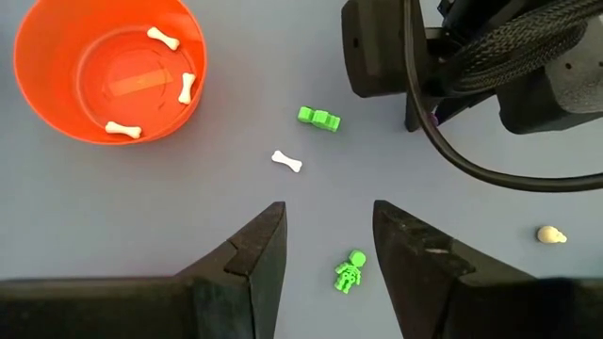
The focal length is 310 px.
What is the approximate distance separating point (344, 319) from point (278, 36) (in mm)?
246

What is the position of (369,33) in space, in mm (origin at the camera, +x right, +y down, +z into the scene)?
(39, -75, 170)

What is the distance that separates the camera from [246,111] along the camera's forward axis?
0.256 meters

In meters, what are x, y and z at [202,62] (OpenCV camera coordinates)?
(-0.071, -0.076, 0.221)

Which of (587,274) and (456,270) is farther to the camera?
(587,274)

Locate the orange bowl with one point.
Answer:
[107, 70]

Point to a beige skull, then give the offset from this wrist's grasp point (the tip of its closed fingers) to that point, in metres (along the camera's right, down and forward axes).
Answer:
[552, 234], offset (0.219, 0.042, 0.167)

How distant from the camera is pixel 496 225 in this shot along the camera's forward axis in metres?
0.281

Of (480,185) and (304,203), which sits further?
(480,185)

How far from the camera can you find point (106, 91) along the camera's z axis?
23.8 cm

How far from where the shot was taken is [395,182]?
270 millimetres

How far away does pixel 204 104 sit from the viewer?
25.2 cm

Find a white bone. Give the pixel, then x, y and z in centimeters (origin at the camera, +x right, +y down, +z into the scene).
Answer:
(286, 161), at (-1.1, -0.5, 25.4)

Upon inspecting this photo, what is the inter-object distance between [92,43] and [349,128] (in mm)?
215

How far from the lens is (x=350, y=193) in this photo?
0.263 m

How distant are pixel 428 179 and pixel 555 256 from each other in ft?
0.482

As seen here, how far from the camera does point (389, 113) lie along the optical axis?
276mm

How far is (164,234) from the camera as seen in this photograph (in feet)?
0.777

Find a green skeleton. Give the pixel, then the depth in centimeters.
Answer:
[350, 271], 24.6 centimeters

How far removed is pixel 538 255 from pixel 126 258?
359 millimetres

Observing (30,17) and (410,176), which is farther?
(410,176)

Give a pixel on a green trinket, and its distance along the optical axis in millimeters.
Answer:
[318, 119], 250 millimeters
